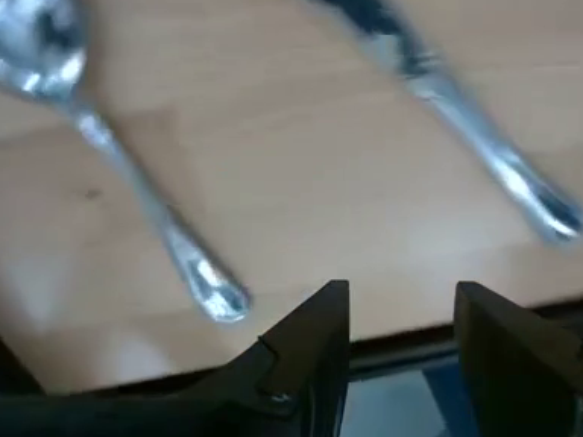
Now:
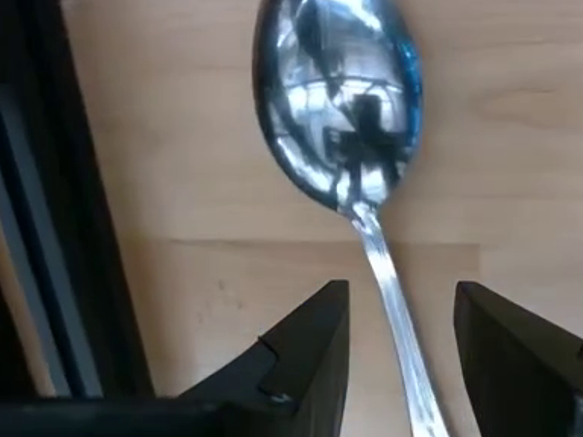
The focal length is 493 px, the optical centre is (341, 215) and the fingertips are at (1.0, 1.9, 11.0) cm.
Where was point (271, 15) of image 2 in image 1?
out of view
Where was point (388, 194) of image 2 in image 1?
[77, 81]
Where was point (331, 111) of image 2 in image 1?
[14, 17]
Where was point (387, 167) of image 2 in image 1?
[72, 60]
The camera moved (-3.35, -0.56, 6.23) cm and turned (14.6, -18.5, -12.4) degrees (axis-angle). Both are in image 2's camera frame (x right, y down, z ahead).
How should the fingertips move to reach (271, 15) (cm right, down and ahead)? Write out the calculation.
Match in image 1: out of view, so can't triangulate
Estimated depth ≈ 11.5 cm
Right of the camera = (x - centre x) × depth / focal length = (271 - 341) × 11.5 / 493 = -1.6 cm
Down from the camera = (y - centre y) × depth / focal length = (15 - 215) × 11.5 / 493 = -4.7 cm
From the fingertips = (right, down, depth) - fingertips = (-1.6, -4.7, 11.5) - (1.0, 1.9, 11.0) = (-2.6, -6.6, 0.5) cm
Between the fingers? no
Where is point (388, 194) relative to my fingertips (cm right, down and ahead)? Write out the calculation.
Match in image 1: (77, 81)
Lens distortion: small
Corrected for the turn = (77, 81) rotated by (-14.6, 18.5, 12.4) degrees = (280, 186)
Shift in x = 280 - 388 = -108 px
Pixels from centre = 280 - 341 = -61 px
Depth = (focal length × move right - pixels from centre × move ahead) / shift = (493 × (-3.35) - (-61) × 6.23) / (-108) = (-1651.55 - (-380.03)) / (-108) = -1271.52 / (-108) = 11.8 cm
Right of the camera = (x - centre x) × depth / focal length = (388 - 341) × 11.8 / 493 = 1.1 cm
Down from the camera = (y - centre y) × depth / focal length = (194 - 215) × 11.8 / 493 = -0.5 cm
From the fingertips = (right, down, depth) - fingertips = (1.1, -0.5, 11.8) - (1.0, 1.9, 11.0) = (0.1, -2.4, 0.8) cm
Between the fingers? no
